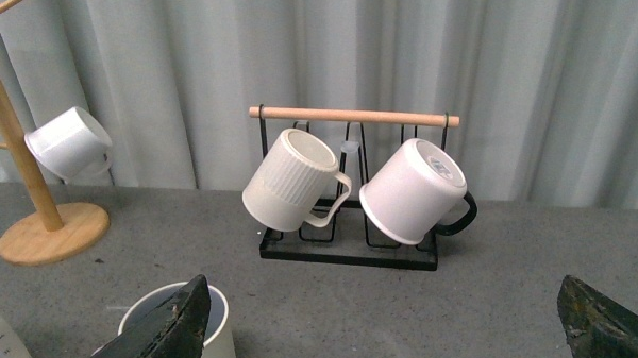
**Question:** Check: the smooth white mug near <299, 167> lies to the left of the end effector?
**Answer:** Yes.

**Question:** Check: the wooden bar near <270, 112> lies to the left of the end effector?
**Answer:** Yes.

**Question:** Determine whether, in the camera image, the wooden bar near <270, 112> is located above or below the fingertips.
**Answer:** Above.

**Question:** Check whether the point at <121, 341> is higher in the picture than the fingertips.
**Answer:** No.

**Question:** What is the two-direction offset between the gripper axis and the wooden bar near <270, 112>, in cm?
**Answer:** Left: 9.5 centimeters, down: 10.5 centimeters.

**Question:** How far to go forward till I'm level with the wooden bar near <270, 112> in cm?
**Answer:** Around 41.8 centimeters.

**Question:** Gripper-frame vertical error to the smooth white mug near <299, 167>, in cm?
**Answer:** Down: 13.3 centimeters.

